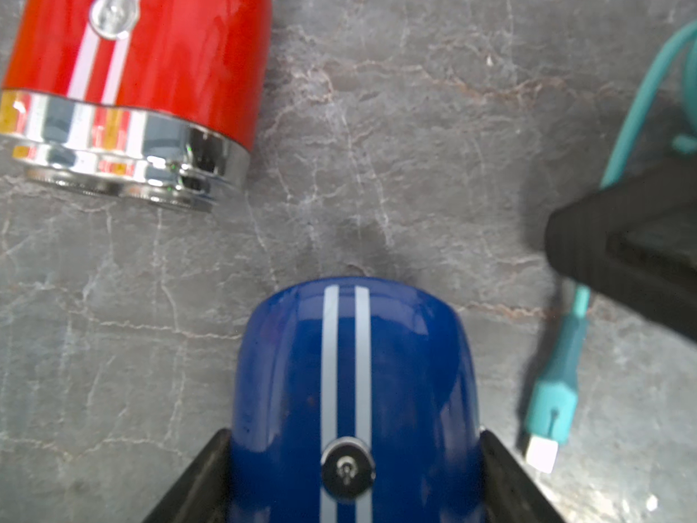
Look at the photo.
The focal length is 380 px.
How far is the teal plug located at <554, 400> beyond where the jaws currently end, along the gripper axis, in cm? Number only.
0.8
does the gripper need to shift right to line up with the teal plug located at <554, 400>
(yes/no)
yes
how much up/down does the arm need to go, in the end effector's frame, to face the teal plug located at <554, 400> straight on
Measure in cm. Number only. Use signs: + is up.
+0.5
